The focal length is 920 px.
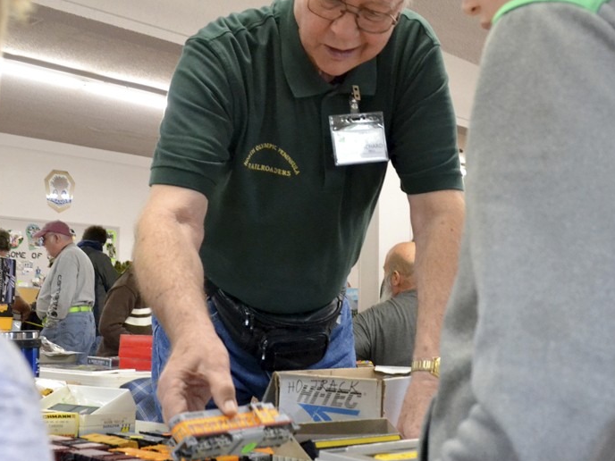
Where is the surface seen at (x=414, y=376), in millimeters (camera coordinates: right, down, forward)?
(187, 256, 1602)

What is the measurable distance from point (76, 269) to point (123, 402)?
5812mm

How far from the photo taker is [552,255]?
2.13 ft

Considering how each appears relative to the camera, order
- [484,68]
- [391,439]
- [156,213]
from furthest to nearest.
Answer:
[156,213] > [391,439] > [484,68]

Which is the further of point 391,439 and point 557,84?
point 391,439

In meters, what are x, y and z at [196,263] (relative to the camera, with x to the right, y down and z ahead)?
(-0.20, 0.06, 1.66)

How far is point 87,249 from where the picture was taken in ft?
25.9

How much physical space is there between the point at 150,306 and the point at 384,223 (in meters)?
6.09

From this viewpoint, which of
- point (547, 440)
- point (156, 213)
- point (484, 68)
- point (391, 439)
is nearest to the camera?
point (547, 440)

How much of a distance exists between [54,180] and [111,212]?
0.94 metres

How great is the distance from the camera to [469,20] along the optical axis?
6.57m

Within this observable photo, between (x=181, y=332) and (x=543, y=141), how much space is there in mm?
920

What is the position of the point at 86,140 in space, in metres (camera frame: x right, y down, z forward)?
(-2.65, -1.08, 11.12)

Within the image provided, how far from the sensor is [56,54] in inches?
276

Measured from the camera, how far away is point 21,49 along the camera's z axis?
6913mm

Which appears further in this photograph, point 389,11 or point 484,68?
point 389,11

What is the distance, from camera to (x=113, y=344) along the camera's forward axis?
6.40 meters

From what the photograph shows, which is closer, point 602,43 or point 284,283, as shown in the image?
point 602,43

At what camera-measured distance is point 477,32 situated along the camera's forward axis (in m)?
6.88

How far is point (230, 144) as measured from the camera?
183 centimetres

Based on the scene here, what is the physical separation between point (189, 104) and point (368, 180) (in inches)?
15.7

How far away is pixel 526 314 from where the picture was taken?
2.12ft

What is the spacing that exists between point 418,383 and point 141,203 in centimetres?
1076
